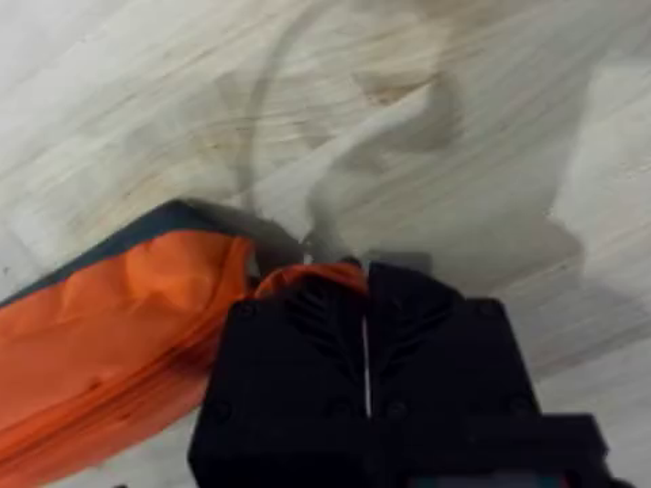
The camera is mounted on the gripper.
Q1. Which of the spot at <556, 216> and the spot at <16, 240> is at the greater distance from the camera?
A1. The spot at <16, 240>.

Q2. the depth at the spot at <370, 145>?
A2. 20.6cm.

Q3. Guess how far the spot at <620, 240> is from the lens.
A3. 19.3cm.

